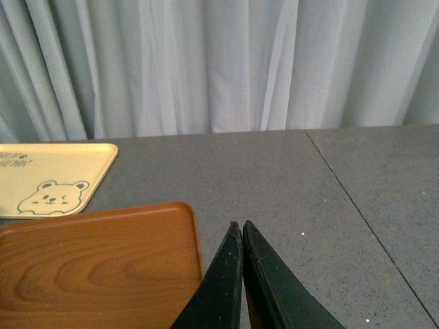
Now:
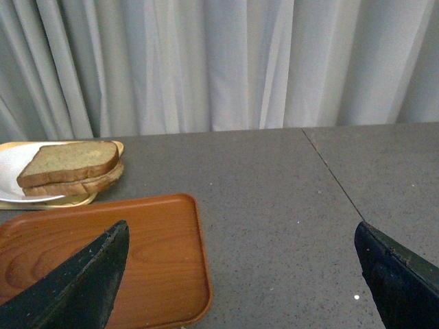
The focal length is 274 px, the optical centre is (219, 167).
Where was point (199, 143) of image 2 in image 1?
[198, 146]
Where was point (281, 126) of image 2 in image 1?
[284, 128]
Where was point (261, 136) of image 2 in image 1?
[263, 138]
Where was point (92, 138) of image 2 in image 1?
[85, 140]
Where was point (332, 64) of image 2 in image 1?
[338, 63]
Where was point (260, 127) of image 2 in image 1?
[262, 128]
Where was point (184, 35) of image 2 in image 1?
[182, 32]
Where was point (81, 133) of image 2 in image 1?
[75, 134]
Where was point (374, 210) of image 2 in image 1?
[383, 220]
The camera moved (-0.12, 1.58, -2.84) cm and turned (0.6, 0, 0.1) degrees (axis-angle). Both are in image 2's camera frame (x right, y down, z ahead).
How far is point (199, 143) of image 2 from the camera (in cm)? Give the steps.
Match in image 1: (198, 146)
Lens distortion: small
With the camera's turn undone = (198, 146) rotated by (-0.6, 0, -0.1) degrees = (198, 149)
Shift in y = 149 − 143 = 6 px, too small to triangulate
Depth by eye ≈ 65.7 cm
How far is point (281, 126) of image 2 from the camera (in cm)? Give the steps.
Match in image 1: (284, 128)
Lens distortion: small
With the camera's turn undone = (284, 128) rotated by (-0.6, 0, -0.1) degrees = (284, 131)
Shift in y = 131 − 126 = 5 px, too small to triangulate
Depth by eye ≈ 69.6 cm
